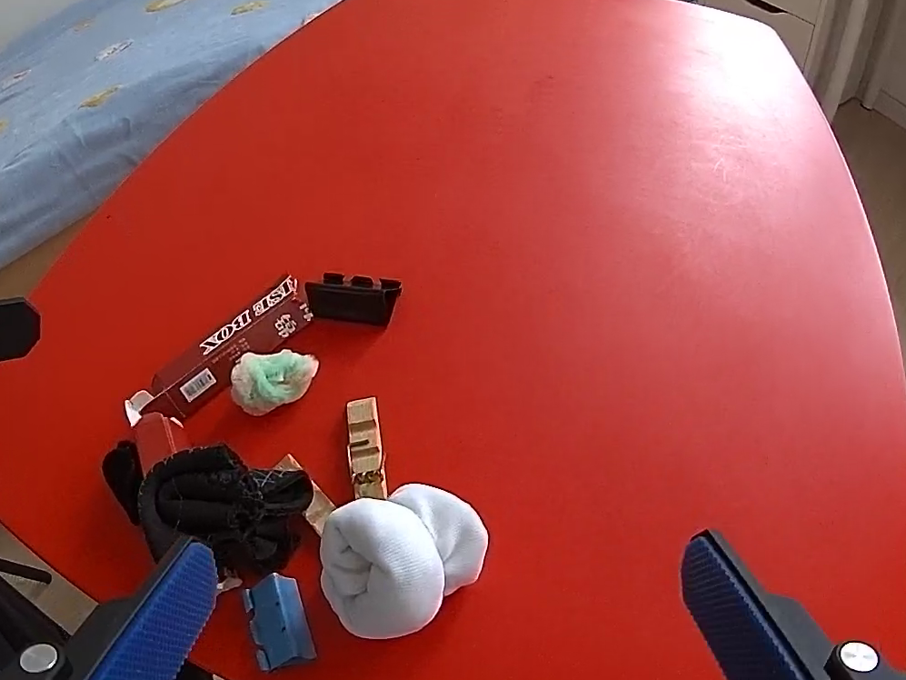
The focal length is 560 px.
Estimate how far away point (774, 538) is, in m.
0.185
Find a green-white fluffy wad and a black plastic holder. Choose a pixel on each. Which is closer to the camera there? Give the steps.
Green-white fluffy wad: at (272, 381), depth ≈ 22.6 cm
Black plastic holder: at (352, 296), depth ≈ 25.3 cm
Depths: 22.6 < 25.3
Closer to the camera: green-white fluffy wad
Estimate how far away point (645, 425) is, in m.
0.219
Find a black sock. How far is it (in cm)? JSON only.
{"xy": [227, 501], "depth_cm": 16.6}
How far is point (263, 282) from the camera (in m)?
0.284
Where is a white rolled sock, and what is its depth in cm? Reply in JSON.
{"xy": [401, 559], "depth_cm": 15.4}
